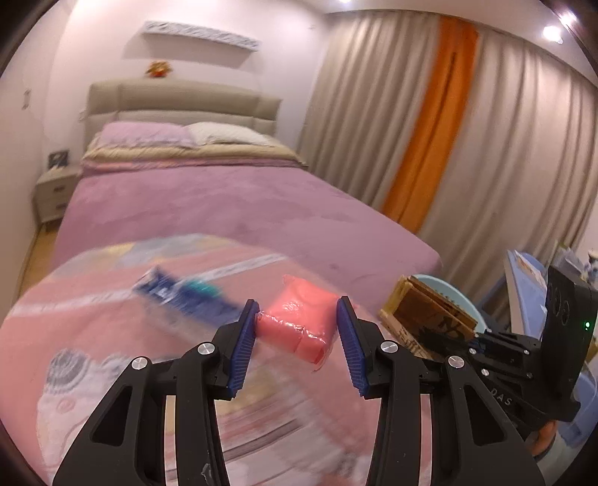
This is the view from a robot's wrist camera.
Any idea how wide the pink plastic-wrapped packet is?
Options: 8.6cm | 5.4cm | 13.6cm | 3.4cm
3.4cm
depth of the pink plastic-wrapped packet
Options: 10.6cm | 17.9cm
10.6cm
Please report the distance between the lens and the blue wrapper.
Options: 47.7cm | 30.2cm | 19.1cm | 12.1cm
19.1cm
